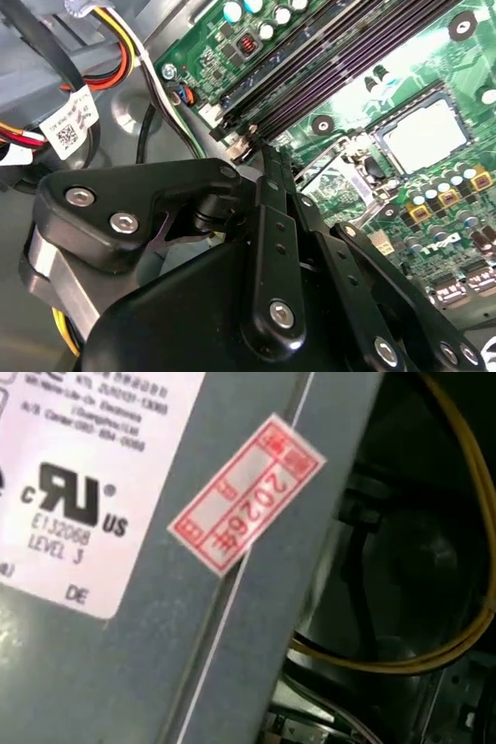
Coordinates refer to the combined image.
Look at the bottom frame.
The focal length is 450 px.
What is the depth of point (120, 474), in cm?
4.2
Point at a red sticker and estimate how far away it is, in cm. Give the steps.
Location: (246, 492)
Edge pixels: (194, 553), (300, 436)
Span in pixels = sqrt((300 - 194)^2 + (553 - 436)^2) = 158 px
Real span ≈ 1.5 cm
Distance from the camera = focal length * real span / span in pixels = 450 * 1.5 / 158 = 4.3 cm
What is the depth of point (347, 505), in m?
0.20
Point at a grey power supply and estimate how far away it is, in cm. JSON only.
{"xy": [66, 666], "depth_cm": 4.1}
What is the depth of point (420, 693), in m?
0.20
